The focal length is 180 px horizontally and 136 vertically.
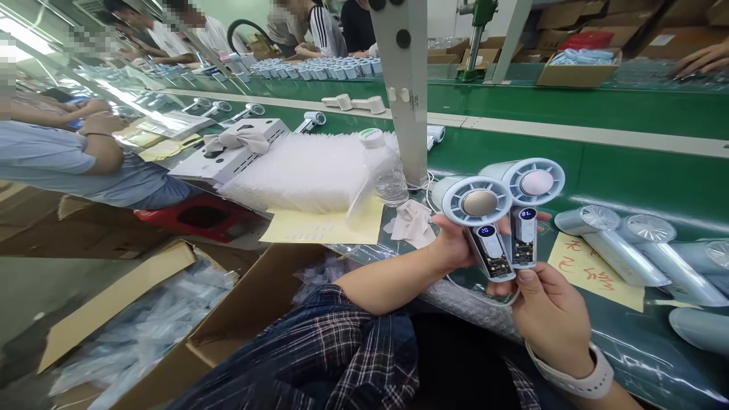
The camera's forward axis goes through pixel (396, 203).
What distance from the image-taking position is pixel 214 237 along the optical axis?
144.8 centimetres

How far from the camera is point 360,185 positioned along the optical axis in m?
0.307

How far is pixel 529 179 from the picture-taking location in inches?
6.19

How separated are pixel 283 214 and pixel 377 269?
0.331m

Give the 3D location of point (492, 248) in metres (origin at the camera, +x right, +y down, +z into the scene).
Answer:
(0.094, 0.058, 0.173)

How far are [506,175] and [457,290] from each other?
10.00 inches

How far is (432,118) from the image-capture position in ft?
1.939

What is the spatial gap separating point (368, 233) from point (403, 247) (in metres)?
0.084

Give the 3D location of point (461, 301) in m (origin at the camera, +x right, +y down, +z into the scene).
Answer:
(0.102, 0.202, 0.277)

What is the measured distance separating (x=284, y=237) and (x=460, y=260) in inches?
15.31

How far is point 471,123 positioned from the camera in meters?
0.563

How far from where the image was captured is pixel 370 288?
24.8 centimetres

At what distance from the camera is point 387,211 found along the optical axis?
40.5cm

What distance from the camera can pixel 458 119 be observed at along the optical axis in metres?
0.577

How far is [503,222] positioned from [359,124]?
2.798ft

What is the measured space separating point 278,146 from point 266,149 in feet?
0.093

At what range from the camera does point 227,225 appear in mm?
1454

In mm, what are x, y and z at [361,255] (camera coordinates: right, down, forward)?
(-68, 135, 351)
